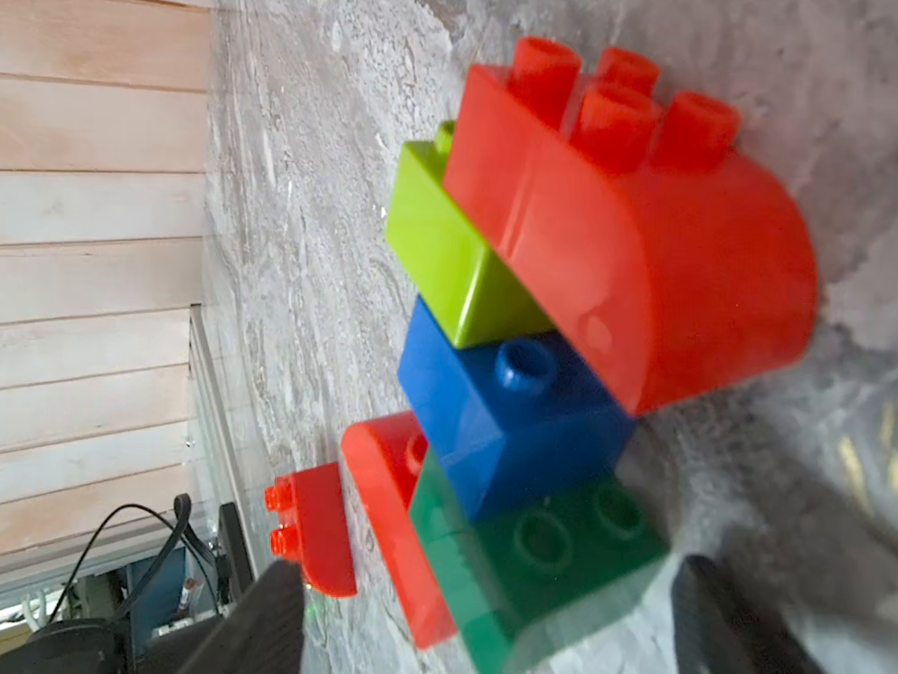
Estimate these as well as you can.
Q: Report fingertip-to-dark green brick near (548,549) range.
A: 1 cm.
